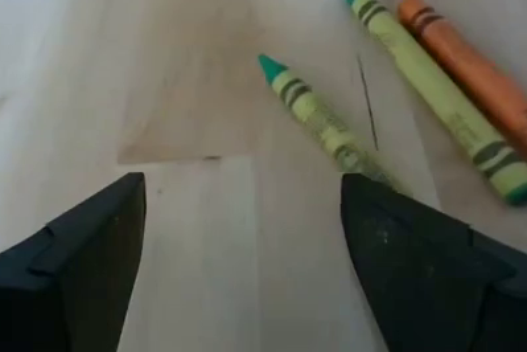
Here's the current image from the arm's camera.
> Does shifting the green-yellow crayon located at (517, 184) leftward increase its distance from the gripper? Format: JSON
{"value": false}
> Sideways direction to move the gripper toward the orange crayon located at (494, 91)? Format: JSON
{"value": "right"}
> Which vertical direction in the frame gets the orange crayon located at (494, 91) over to the green-yellow crayon located at (517, 184)? Format: JSON
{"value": "down"}
